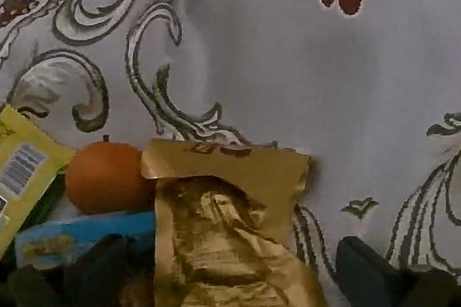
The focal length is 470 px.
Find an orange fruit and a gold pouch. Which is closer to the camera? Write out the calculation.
Orange fruit: at (105, 182), depth: about 18.3 cm
Gold pouch: at (238, 304), depth: about 14.7 cm
Depths: 14.7 < 18.3
Closer: gold pouch
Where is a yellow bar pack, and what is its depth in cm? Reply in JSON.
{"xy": [14, 167], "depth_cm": 20.3}
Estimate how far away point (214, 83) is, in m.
0.204
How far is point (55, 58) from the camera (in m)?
0.206
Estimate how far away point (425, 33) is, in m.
0.167
